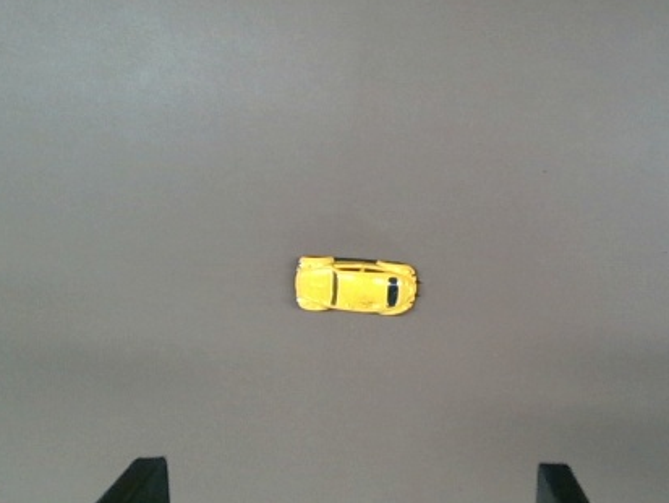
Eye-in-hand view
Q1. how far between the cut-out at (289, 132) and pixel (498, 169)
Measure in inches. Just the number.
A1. can't see any cut-out

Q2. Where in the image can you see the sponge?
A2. not in frame

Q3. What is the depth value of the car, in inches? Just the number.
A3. 21.0

